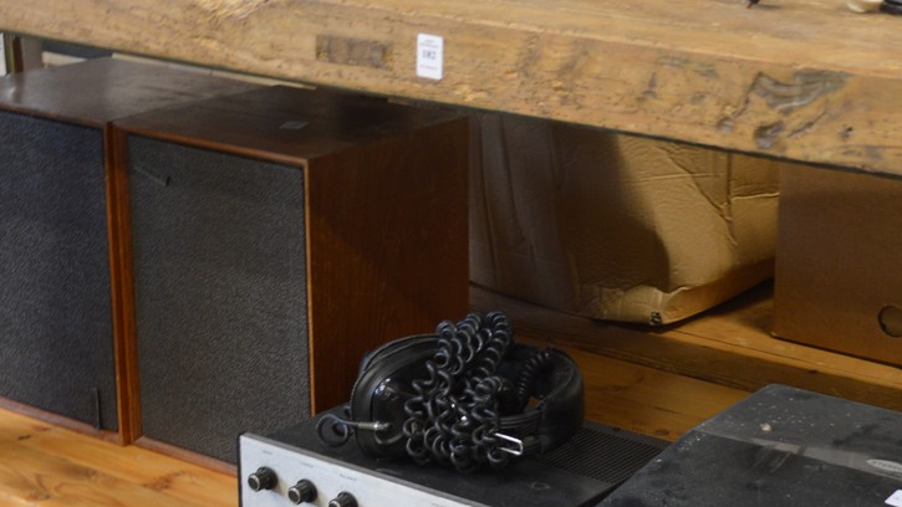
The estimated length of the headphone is 0.22 m.
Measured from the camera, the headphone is 2.18 m away.
